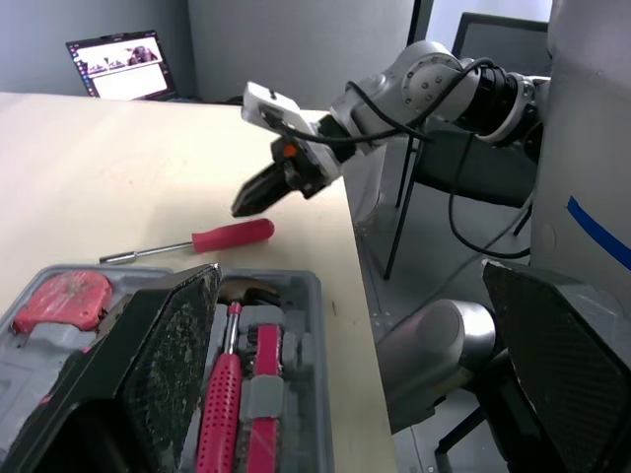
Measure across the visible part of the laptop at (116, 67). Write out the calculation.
Real size ≈ 24.9 cm
Endpoints: (78, 72), (164, 62)
Apparent size = sqrt((164 - 78)^2 + (72 - 62)^2) = 87 px
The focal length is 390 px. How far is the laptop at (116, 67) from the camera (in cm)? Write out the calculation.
Distance from the camera = focal length * real size / apparent size = 390 * 24.9 / 87 = 111.6 cm
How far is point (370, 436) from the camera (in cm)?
25.7
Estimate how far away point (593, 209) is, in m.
0.210
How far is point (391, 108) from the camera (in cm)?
33.4
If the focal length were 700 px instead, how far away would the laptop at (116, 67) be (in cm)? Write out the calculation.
Distance from the camera = focal length * real size / apparent size = 700 * 24.9 / 87 = 200.3 cm
